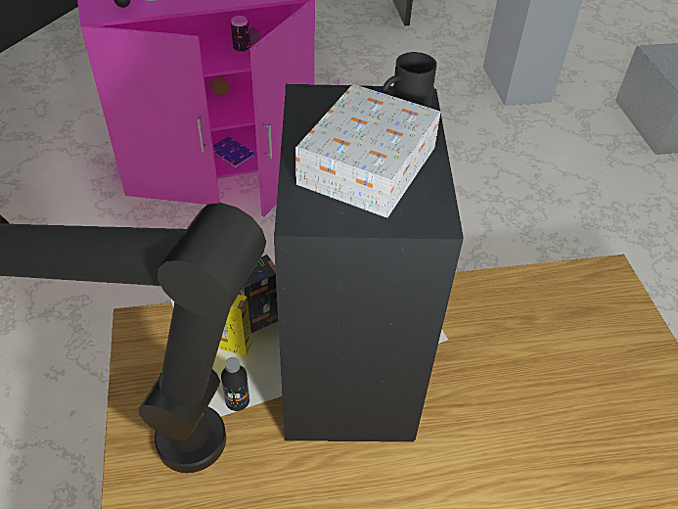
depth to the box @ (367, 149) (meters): 1.02
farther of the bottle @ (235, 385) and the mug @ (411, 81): bottle
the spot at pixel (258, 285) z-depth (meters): 1.52
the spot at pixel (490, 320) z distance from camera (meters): 1.68
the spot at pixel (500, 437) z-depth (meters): 1.46
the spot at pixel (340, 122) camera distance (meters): 1.06
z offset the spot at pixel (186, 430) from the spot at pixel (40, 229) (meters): 0.21
